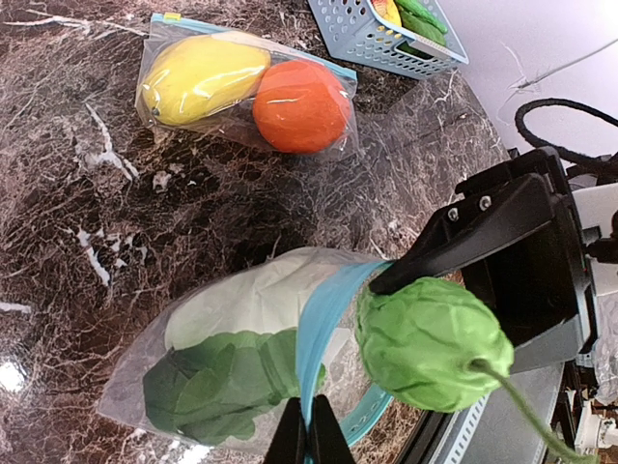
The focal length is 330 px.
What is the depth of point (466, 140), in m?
0.48
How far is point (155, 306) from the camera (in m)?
0.20
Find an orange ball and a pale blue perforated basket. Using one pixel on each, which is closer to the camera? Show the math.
Orange ball: at (301, 105), depth ≈ 21.4 cm
Pale blue perforated basket: at (357, 36), depth ≈ 29.9 cm
Compare the depths: 21.4 < 29.9
Answer: orange ball
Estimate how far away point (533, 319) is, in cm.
12.0
